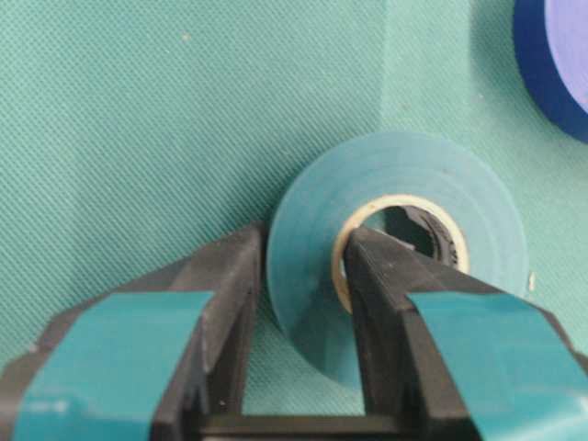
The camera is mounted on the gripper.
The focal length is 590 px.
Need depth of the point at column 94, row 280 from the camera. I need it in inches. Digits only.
6.3
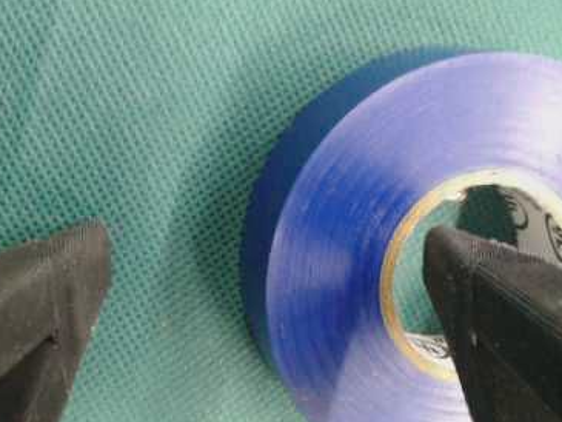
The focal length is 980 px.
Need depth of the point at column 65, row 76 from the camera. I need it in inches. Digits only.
6.0
